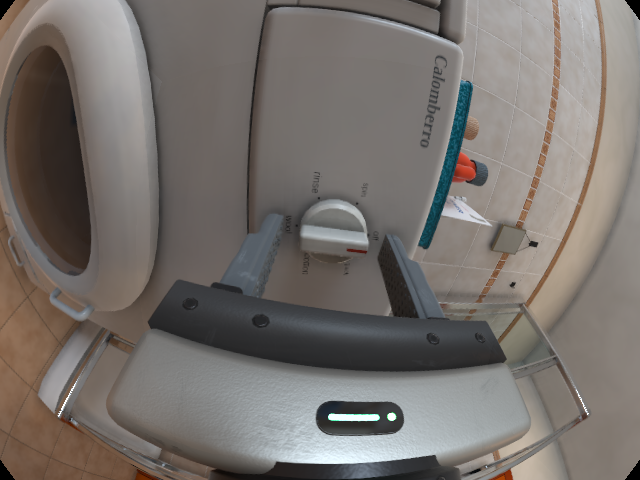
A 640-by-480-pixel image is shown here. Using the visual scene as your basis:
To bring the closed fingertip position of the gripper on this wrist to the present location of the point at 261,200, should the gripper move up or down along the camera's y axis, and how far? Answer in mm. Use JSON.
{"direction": "up", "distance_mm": 25}

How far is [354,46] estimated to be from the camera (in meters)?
0.102

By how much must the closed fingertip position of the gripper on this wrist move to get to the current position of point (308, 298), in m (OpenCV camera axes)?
(-0.018, 0.052, 0.044)

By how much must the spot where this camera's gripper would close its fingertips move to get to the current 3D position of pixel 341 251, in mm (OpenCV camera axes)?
(5, 9, -9)

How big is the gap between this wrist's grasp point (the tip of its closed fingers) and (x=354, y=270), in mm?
42

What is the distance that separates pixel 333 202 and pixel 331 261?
4.2cm

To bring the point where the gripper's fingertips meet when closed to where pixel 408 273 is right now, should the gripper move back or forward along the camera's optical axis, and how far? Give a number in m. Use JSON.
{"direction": "back", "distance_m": 0.040}

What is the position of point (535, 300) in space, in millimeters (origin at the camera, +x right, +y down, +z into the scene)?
(1325, 372, 970)

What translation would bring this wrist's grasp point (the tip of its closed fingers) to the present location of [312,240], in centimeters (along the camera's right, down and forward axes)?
(-1.3, 0.2, -1.3)

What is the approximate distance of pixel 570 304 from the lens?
1011 mm

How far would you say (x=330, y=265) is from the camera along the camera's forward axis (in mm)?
178

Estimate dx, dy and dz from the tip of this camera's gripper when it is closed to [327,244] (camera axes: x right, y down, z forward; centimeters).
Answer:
(-0.4, 0.4, -1.1)

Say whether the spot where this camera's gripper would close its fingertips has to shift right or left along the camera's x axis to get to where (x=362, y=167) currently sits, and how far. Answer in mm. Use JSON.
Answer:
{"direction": "right", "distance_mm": 18}

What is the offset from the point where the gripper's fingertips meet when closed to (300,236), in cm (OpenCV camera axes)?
(-2.0, -0.1, -1.2)

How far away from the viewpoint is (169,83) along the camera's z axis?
0.112m

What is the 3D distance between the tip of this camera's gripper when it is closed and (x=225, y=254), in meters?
0.091

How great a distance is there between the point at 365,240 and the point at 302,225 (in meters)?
0.041

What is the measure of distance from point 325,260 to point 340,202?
4.2 cm

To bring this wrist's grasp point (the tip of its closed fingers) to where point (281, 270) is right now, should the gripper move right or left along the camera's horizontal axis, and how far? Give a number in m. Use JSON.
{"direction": "left", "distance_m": 0.039}

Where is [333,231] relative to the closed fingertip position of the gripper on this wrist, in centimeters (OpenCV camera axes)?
(0.0, -0.4, -0.6)
